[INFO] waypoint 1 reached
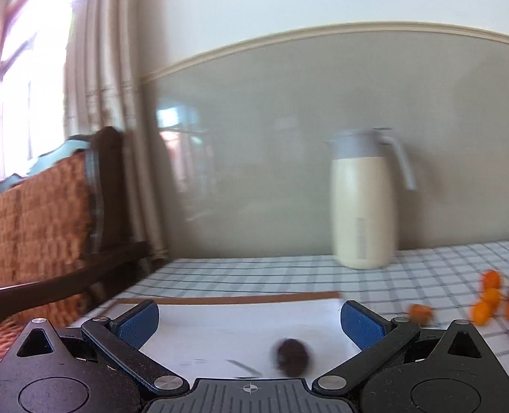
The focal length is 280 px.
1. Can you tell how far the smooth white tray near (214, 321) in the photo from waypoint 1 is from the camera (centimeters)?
35.6 cm
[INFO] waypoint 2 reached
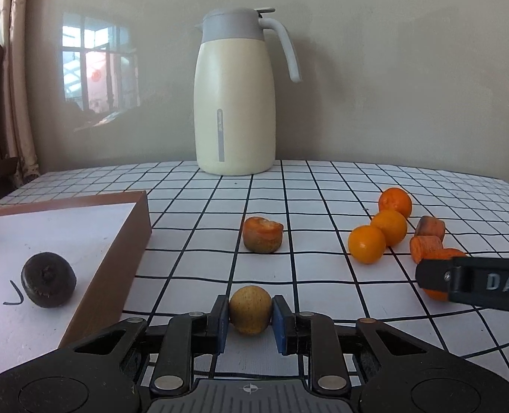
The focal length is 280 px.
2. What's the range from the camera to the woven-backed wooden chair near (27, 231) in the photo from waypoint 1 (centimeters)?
71.7 cm
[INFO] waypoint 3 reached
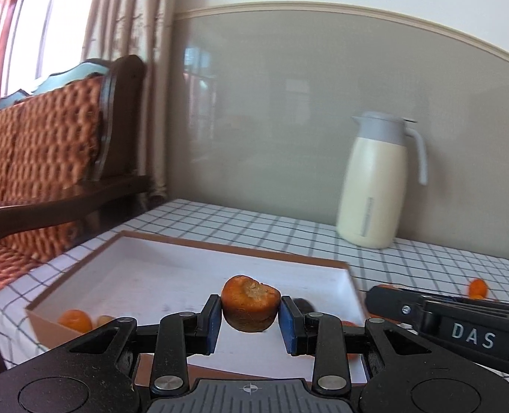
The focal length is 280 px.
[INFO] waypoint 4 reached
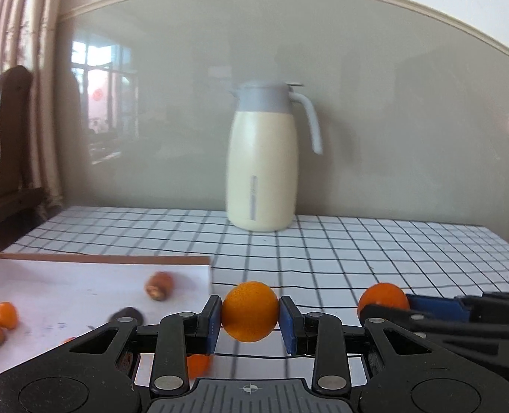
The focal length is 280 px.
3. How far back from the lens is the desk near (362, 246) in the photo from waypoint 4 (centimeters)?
46.6 cm
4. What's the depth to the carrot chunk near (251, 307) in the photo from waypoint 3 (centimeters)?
13.2 cm
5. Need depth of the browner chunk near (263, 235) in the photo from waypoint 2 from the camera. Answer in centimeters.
22.7 cm
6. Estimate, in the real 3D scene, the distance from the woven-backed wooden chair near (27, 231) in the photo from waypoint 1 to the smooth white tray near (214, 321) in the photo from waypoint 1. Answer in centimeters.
80.8 cm
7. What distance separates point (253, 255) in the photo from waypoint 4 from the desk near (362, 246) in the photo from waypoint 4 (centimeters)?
19.9 cm
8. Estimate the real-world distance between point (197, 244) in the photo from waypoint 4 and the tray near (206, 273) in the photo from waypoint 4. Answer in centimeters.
14.9 cm
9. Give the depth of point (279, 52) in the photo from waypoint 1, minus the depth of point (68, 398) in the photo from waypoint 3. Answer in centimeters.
59.5 cm
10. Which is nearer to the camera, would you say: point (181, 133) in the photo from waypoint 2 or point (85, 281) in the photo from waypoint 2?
Point (85, 281) in the photo from waypoint 2
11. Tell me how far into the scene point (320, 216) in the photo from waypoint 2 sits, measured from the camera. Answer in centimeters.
30.0 cm
